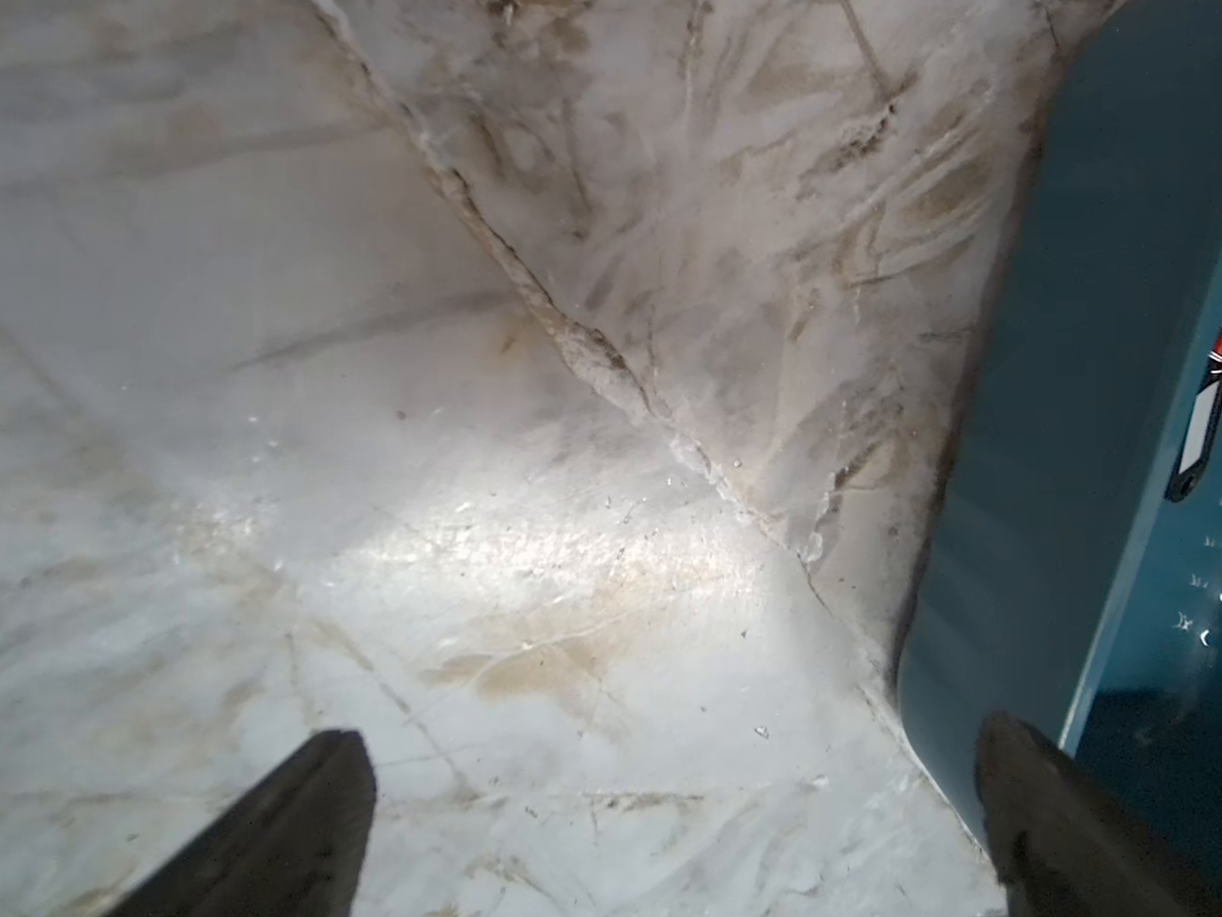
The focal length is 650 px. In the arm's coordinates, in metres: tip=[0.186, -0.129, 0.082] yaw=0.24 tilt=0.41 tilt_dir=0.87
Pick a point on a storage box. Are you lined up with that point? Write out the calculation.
Storage box: pixel (1061, 392)
Spot straight below the gripper: (581, 539)
Gap right in the image ≈ 0.104 m
Gap up in the image ≈ 0.035 m
Image right, in the arm's axes = (cos(yaw), sin(yaw)) = (cos(0.24), sin(0.24)) = (0.971, 0.238)
Image up, in the arm's axes = (-sin(yaw), cos(yaw)) = (-0.238, 0.971)
Move = gap right × image right + gap up × image up = 0.104 × (0.971, 0.238) + 0.035 × (-0.238, 0.971) = (0.093, 0.059) m
Target = tip + move = (0.186, -0.129) + (0.093, 0.059) = (0.279, -0.070) m
Length of the move = √(0.093² + 0.059²) = 0.110 m
Lined up (within 0.02 m)? 0.110 ≥ 0.02, so no
